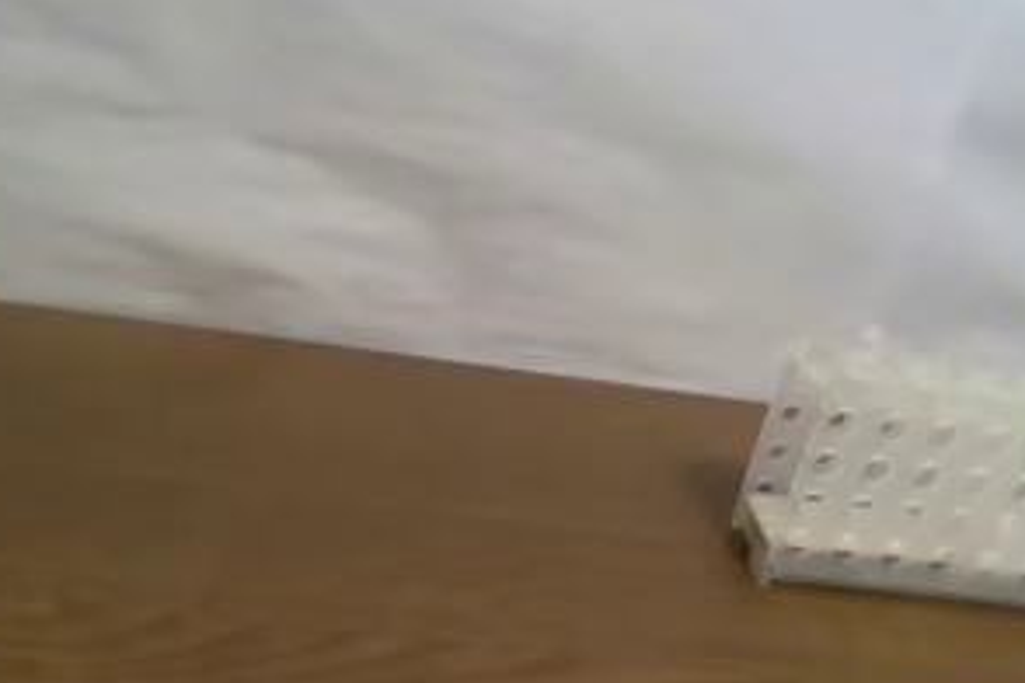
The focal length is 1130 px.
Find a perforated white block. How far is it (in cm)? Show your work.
Pixel: (967, 486)
Opposite edges: (964, 596), (989, 375)
Size in the image = √((989 - 964)² + (596 - 375)²) = 222 px
Physical size ≈ 9.7 cm
Depth = focal length × physical size / size in the image = 1130 × 9.7 / 222 = 49.4 cm
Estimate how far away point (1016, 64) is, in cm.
55.9
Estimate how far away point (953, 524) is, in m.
0.480
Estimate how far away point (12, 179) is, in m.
0.582
